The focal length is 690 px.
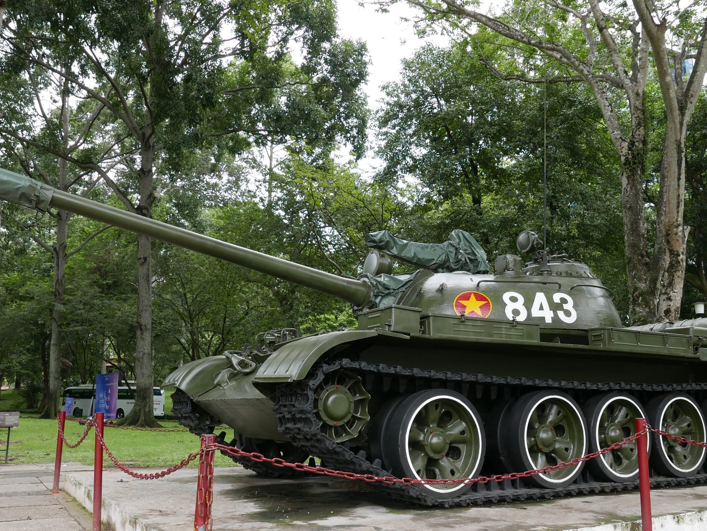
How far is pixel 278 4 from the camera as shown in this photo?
15237mm

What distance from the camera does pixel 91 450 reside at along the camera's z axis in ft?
45.2

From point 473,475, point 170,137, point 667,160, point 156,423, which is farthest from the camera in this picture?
point 156,423

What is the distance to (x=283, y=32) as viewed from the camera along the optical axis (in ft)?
66.7

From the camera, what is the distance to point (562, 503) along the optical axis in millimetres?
6798

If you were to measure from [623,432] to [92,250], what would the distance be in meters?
28.0

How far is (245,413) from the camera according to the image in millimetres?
7457

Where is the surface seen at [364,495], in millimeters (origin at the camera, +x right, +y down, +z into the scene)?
(112, 2444, 7280)

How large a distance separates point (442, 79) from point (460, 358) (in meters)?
14.4

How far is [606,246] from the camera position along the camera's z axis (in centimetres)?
1962

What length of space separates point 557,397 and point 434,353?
1508 millimetres

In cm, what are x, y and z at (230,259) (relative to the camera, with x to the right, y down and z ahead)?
(-132, -6, 750)

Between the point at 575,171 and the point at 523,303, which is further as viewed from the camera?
the point at 575,171

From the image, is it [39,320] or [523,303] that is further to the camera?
[39,320]

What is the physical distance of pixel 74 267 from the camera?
31054mm

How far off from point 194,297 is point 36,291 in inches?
255

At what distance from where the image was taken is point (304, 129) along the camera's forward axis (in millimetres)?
21107

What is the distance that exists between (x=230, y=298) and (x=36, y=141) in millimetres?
10254

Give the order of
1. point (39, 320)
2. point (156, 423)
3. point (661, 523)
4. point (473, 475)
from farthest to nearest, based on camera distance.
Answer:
point (39, 320) > point (156, 423) > point (473, 475) > point (661, 523)

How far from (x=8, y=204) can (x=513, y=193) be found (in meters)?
15.4

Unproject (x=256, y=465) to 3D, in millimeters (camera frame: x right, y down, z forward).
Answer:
(-1270, 2609, 8969)

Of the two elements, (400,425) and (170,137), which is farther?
(170,137)

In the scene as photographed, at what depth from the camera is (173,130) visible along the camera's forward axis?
18.5 m
